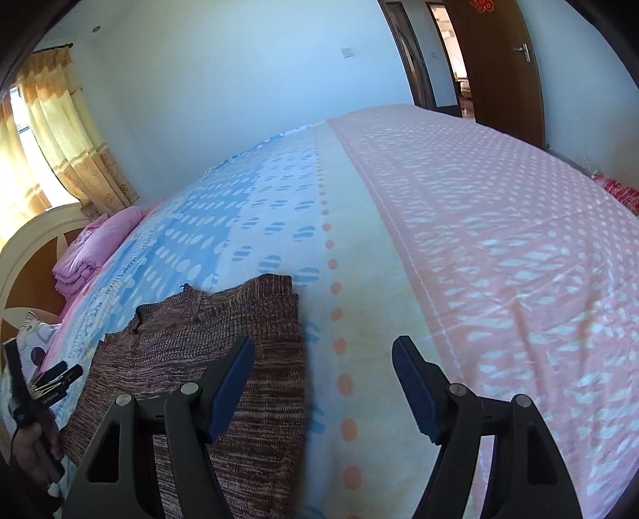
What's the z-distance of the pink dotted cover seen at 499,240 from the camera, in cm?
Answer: It's about 18.3 centimeters away.
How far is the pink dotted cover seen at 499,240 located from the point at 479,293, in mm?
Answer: Close to 70 millimeters.
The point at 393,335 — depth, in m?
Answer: Approximately 0.166 meters.
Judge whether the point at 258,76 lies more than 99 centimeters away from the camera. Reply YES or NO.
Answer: YES
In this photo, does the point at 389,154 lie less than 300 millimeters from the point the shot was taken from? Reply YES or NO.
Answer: NO
